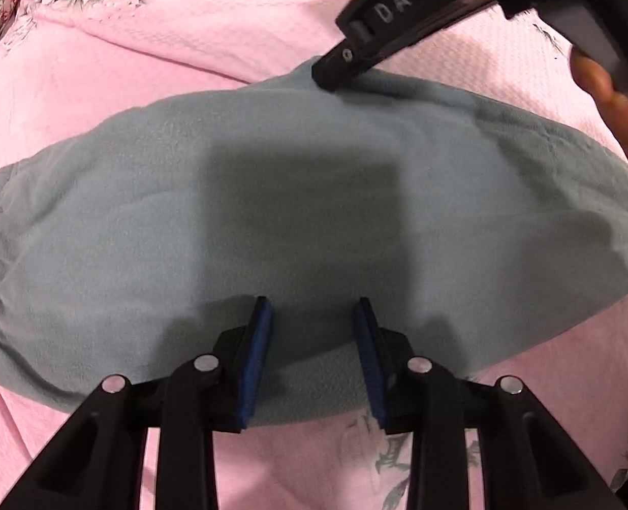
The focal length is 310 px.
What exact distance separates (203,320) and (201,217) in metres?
0.04

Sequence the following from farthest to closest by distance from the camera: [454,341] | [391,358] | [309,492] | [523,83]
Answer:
[523,83]
[454,341]
[309,492]
[391,358]

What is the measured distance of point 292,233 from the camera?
135 millimetres

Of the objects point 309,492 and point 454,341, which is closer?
point 309,492

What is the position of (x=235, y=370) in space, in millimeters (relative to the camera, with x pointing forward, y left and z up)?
(77, 21, -31)

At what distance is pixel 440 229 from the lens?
144 mm

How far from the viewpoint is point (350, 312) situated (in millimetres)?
130

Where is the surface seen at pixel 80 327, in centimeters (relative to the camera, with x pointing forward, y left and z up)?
(11.4, 10.9, -3.7)

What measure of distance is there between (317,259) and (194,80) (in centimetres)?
13.6

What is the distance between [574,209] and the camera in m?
0.16

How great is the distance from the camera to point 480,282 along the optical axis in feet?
0.46

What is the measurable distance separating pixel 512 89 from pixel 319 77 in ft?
0.55

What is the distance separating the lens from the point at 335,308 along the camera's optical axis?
0.13 metres

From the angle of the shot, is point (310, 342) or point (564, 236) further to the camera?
point (564, 236)

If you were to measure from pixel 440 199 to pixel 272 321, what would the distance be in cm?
10.1

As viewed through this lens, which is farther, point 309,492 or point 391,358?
point 309,492

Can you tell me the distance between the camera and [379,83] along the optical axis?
157 mm

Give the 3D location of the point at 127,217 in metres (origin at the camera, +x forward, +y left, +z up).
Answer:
(0.126, 0.087, 0.016)

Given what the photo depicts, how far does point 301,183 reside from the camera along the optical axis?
13.9cm

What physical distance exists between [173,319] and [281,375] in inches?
2.00

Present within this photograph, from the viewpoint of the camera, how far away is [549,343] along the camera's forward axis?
13.6cm

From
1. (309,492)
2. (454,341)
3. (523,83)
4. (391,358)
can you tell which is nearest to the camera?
(391,358)

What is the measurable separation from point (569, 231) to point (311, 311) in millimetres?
177
